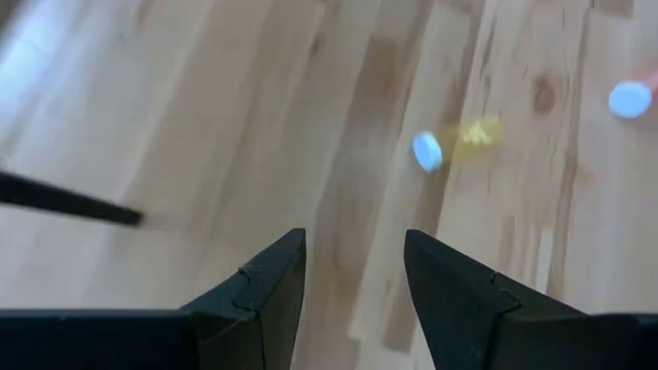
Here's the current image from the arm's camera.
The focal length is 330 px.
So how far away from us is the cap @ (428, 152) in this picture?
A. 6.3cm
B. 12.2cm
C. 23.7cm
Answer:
C
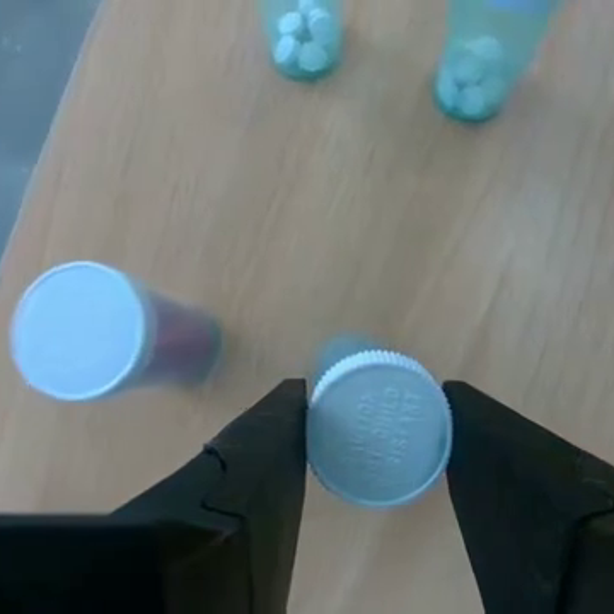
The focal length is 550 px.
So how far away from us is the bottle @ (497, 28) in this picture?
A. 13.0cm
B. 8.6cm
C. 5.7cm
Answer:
A
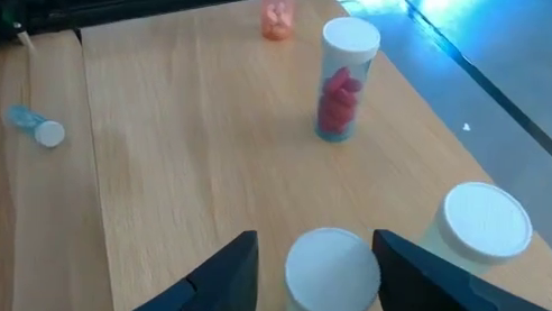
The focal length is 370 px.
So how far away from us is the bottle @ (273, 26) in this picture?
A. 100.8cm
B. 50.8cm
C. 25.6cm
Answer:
C
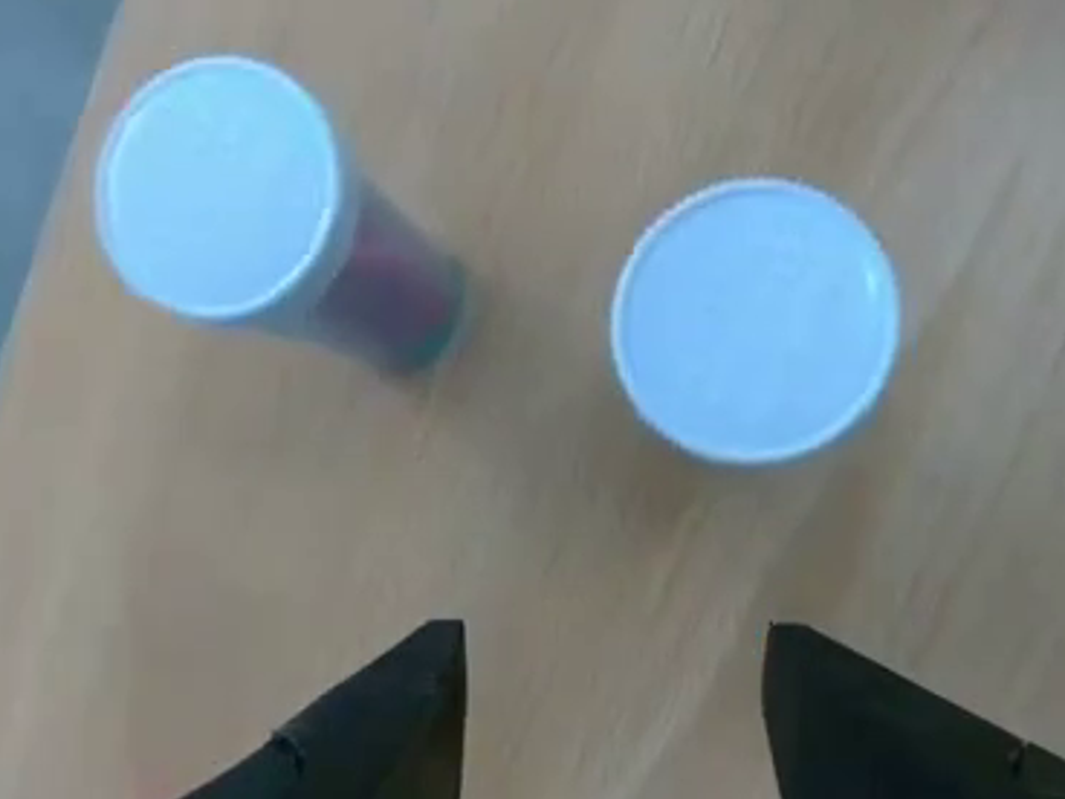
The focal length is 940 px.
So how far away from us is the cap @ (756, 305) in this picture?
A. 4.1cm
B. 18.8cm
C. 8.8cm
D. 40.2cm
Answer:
C
